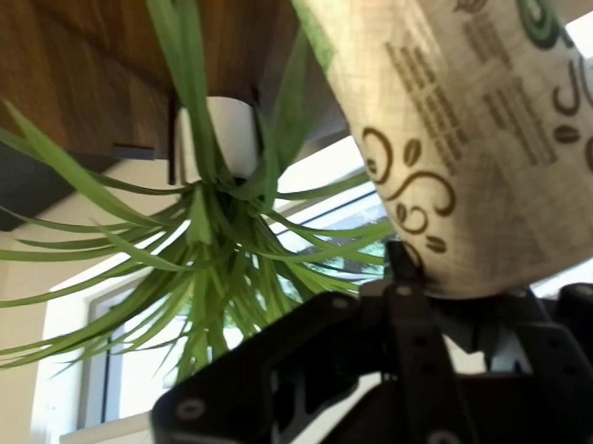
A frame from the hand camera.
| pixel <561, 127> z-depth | 11.0 centimetres |
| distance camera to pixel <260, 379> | 9.2 centimetres |
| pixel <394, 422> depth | 8.1 centimetres |
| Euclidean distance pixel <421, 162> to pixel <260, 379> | 7.1 centimetres |
